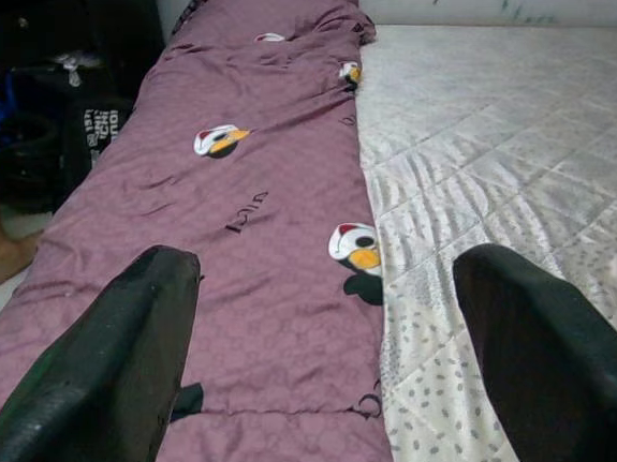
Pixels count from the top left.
| depth at pixel [414, 157] (meters) | 0.711 |
| shallower of pixel [511, 222] and pixel [261, 294] | pixel [261, 294] |
| Euclidean distance pixel [119, 105] to pixel [414, 157] (meters) | 0.723 |
